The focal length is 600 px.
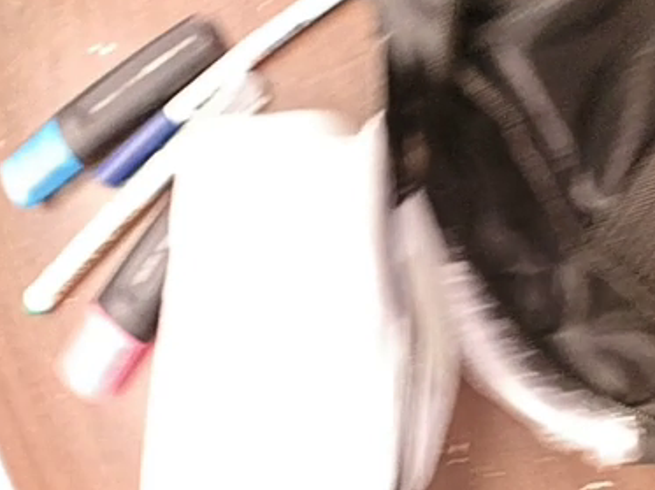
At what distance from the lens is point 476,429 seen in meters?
0.20

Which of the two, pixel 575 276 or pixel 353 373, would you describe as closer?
pixel 353 373

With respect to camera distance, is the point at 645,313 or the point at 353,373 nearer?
the point at 353,373

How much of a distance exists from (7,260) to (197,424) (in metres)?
0.16

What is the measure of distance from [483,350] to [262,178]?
0.319ft

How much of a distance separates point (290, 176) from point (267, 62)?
0.12 meters

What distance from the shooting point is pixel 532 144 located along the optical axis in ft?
0.59

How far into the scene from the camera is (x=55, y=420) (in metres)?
0.24

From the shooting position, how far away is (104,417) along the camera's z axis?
23.3 centimetres

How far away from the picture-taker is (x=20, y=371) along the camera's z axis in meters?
0.24

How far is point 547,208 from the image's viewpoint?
7.08 inches

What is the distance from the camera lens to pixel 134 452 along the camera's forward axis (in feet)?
0.75

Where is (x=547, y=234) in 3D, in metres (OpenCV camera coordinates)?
(0.069, -0.004, 0.180)

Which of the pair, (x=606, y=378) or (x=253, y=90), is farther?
(x=253, y=90)

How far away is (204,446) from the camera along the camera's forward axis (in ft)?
0.46

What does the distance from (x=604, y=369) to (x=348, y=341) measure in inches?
4.06

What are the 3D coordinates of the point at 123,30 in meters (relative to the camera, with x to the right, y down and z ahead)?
(-0.090, -0.093, 0.240)

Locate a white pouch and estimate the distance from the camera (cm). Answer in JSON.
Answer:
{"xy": [271, 392], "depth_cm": 12.7}
